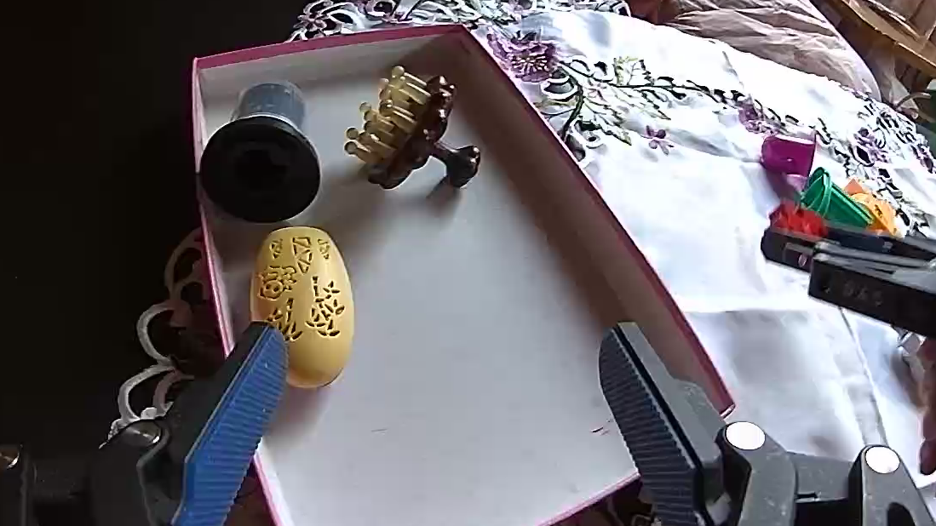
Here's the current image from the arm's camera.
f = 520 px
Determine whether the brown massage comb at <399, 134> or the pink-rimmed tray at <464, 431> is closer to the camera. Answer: pink-rimmed tray
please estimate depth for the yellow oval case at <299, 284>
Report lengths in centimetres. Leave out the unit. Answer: 20.3
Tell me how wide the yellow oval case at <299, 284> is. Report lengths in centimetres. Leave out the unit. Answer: 4.2
